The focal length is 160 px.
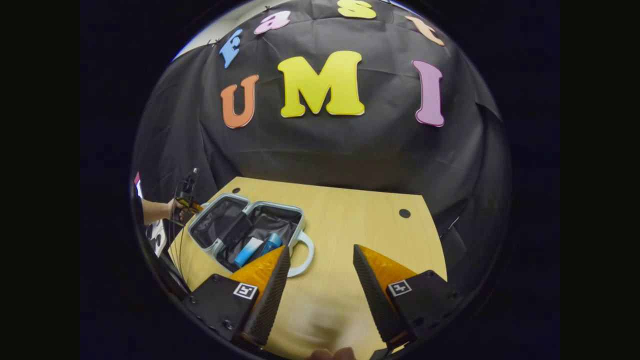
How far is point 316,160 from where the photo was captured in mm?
666

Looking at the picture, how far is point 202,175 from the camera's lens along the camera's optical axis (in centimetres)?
70.1

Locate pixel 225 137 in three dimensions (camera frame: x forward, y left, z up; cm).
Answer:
(70.7, 52.0, 27.8)

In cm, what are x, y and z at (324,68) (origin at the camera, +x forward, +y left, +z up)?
(43.9, -1.2, 48.2)

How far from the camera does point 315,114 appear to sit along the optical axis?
556mm

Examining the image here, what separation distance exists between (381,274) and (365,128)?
543 millimetres

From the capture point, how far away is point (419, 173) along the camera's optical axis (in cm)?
56.7

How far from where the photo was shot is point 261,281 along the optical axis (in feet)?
0.273

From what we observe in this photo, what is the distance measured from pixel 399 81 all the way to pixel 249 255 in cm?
78.3

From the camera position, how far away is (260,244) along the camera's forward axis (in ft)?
1.293

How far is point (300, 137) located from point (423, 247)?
0.645 metres

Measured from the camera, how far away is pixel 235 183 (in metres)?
0.794

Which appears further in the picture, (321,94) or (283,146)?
(283,146)

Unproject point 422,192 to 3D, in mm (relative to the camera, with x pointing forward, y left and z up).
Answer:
(612, -460, -47)

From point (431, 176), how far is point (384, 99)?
406 millimetres

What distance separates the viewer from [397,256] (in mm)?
361

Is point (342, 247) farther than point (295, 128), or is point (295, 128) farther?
point (295, 128)

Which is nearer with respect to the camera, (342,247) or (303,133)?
(342,247)

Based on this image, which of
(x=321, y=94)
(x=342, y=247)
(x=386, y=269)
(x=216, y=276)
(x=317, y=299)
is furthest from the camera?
(x=321, y=94)

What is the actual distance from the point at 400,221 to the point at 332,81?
2.022ft

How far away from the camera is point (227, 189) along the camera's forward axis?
2.448 feet

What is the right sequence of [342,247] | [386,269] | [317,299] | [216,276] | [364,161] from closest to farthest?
[216,276] < [386,269] < [317,299] < [342,247] < [364,161]

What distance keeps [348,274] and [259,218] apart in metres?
0.366
